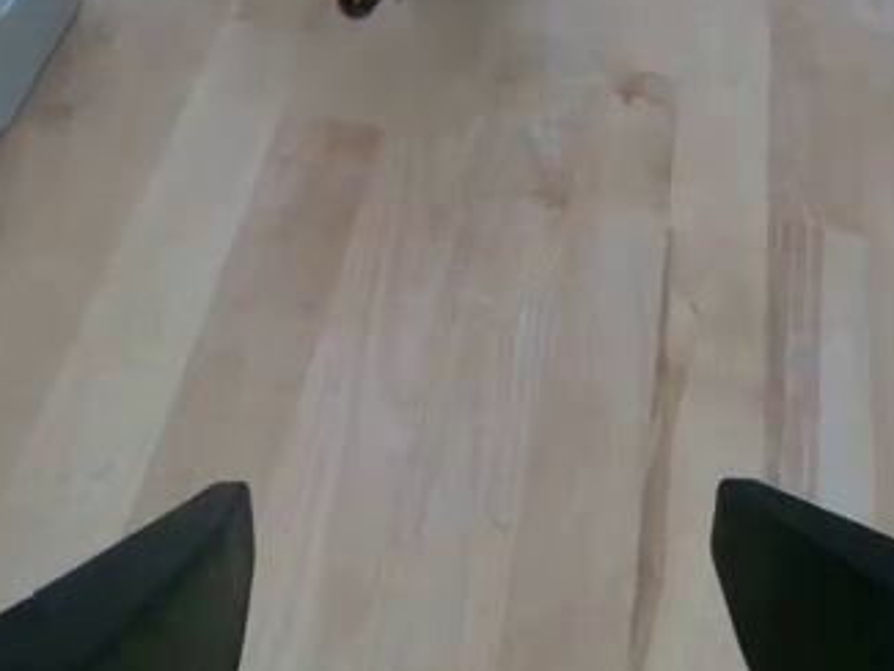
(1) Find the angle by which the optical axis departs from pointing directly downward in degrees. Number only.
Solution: 31
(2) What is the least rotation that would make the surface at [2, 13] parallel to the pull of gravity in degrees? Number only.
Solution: 4
